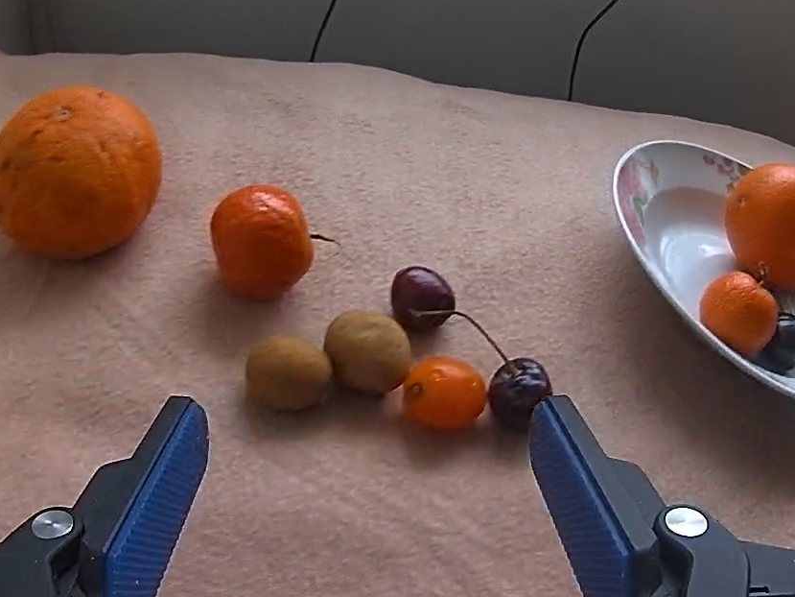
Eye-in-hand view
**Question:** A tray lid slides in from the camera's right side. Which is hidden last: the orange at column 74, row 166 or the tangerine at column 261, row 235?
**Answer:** the orange

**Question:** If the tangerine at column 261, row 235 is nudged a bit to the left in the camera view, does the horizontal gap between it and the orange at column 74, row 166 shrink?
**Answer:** yes

